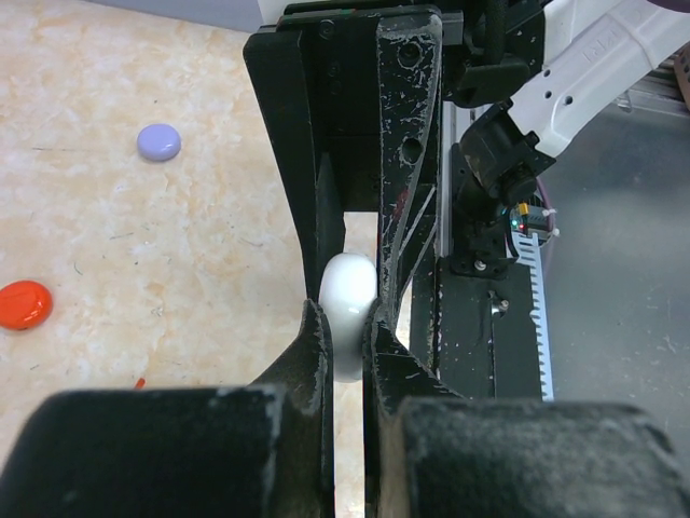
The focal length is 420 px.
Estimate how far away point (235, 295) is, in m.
0.452
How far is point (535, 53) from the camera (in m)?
0.264
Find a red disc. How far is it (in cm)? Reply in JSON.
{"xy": [25, 299], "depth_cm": 40.1}
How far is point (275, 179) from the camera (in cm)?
52.5
